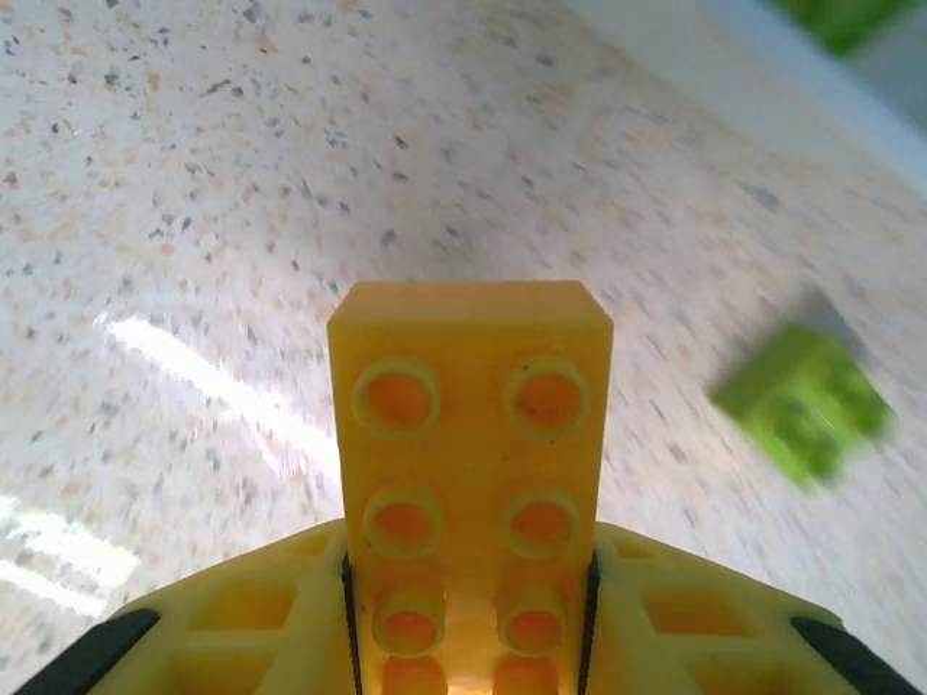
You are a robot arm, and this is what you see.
To shift a zoomed-in viewing window from the small orange-yellow lego at x=468, y=575 over to the small green lego at x=806, y=404, would the window move left or right?
[A] left
[B] right
=> B
If a horizontal line sweeps up the photo from its bottom edge, which would it touch first, the orange-yellow brick at x=471, y=384 or the small orange-yellow lego at x=468, y=575?
[A] the orange-yellow brick
[B] the small orange-yellow lego
=> B
If the picture were reflected across its vertical centre line, is the small green lego at x=806, y=404 then to the left or right of the orange-yellow brick at x=471, y=384?
[A] right
[B] left
=> B
If someone denied that the small green lego at x=806, y=404 is nearer the camera than the orange-yellow brick at x=471, y=384, would they be wrong or right?
[A] right
[B] wrong
=> A
Is the sign of range_to(the orange-yellow brick at x=471, y=384) minus range_to(the small green lego at x=806, y=404) positive or negative?
[A] negative
[B] positive
=> A
To crop the small green lego at x=806, y=404 out of the photo while keeping the small orange-yellow lego at x=468, y=575, which edge should you trim from: bottom or top?
[A] top
[B] bottom
=> A
